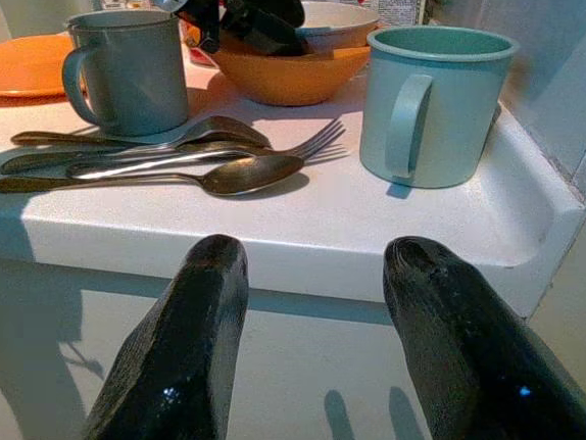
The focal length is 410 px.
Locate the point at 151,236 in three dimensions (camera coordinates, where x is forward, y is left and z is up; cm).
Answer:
(22.2, 7.7, -0.9)

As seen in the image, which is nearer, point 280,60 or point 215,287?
point 215,287

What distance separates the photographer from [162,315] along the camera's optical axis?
6.7cm

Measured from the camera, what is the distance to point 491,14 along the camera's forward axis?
316 mm

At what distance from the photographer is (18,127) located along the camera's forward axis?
1.082 feet

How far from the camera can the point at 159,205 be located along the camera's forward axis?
24.0cm

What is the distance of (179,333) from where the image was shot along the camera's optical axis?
6.3 centimetres

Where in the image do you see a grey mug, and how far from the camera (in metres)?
[130,72], 0.292 metres

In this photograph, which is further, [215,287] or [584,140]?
[584,140]

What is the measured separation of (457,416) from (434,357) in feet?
0.03

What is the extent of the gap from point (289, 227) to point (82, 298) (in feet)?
0.51

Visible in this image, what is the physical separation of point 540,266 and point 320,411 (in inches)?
7.75

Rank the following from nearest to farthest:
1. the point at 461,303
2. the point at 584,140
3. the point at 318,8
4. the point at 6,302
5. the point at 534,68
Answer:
the point at 461,303, the point at 584,140, the point at 534,68, the point at 6,302, the point at 318,8

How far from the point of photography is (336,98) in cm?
38.0

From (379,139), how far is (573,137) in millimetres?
99

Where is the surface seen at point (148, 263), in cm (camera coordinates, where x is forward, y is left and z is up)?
(23.3, 8.3, -2.5)

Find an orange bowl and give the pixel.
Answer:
(290, 76)

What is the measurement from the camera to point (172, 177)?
0.26 metres

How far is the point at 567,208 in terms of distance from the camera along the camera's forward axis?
18.6cm
